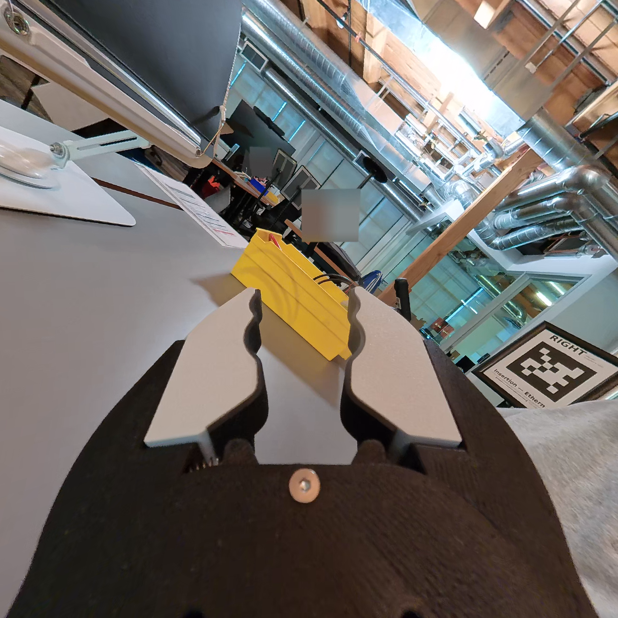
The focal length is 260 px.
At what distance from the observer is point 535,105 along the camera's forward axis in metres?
2.047

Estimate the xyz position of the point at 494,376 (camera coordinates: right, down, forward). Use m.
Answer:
(0.620, 0.227, 0.868)

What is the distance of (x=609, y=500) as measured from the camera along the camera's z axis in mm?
246

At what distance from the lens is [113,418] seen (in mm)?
66

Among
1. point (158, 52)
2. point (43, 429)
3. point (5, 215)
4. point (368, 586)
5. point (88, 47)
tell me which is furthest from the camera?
point (158, 52)

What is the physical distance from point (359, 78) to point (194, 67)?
5.229m

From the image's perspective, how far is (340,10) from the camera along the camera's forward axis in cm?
382.2

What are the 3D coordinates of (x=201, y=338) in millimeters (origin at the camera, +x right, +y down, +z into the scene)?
(-38, 11, 93)

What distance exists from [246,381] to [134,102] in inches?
11.65

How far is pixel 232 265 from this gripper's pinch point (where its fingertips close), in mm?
445

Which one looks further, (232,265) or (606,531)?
(232,265)

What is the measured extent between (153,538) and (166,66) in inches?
15.08

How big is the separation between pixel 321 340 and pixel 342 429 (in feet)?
0.639

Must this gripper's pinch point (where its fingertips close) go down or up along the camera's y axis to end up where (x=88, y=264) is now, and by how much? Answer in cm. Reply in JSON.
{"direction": "up", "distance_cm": 3.4}

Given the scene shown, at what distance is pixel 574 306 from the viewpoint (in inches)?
100.98

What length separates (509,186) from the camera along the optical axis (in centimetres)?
263.1

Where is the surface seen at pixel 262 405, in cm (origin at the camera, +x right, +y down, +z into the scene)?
(-1.4, 2.9, 7.7)

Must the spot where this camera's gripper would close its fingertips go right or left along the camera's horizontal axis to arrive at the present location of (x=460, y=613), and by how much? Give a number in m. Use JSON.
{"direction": "right", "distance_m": 0.023}

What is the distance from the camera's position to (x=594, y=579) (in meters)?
0.217

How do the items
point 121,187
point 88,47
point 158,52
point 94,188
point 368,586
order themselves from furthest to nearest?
1. point 121,187
2. point 94,188
3. point 158,52
4. point 88,47
5. point 368,586

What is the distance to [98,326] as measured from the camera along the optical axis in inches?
8.18

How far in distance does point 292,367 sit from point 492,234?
174.41 inches

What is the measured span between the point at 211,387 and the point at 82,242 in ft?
0.985

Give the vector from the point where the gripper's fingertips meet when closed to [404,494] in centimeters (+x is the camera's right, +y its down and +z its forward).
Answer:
(1.9, 4.4, -9.6)

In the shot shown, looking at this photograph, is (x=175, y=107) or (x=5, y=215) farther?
(x=175, y=107)

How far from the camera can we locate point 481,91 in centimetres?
213.9
